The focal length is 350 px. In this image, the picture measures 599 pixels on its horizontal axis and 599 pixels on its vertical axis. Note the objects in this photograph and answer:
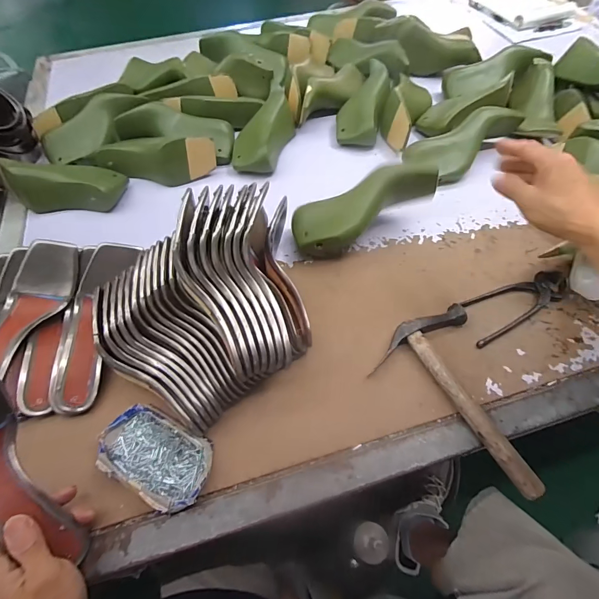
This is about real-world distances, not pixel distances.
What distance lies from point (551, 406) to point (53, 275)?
2.161ft

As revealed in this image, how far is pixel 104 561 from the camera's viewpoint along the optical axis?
0.345m

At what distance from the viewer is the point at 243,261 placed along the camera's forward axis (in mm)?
404

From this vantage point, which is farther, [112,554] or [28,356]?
[28,356]

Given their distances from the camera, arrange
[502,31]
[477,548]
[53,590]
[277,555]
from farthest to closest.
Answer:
[502,31] > [277,555] > [477,548] > [53,590]

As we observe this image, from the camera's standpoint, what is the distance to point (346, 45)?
821mm

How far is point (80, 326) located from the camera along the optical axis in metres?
0.448

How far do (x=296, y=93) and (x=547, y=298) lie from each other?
586 millimetres

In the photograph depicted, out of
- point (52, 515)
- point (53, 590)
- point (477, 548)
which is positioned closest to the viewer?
point (53, 590)

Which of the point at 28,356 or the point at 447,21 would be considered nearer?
the point at 28,356

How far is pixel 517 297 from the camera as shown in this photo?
0.490 m

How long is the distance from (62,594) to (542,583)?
0.423 m

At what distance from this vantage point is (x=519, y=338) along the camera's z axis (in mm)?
465

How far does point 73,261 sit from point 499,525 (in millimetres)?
631

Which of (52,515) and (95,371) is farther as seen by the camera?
(95,371)

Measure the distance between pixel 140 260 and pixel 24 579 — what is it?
1.071ft

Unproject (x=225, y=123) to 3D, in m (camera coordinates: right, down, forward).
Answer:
(-0.145, -0.346, 0.678)

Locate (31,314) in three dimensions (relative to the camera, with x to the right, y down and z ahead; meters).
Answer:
(-0.347, 0.019, 0.447)

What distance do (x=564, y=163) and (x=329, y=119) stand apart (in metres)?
0.506

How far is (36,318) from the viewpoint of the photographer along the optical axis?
439 mm

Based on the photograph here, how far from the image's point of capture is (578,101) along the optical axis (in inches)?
25.18

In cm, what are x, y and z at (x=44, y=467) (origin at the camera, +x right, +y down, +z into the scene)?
(-28.2, 18.6, 38.2)

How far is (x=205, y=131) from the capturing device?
26.40 inches
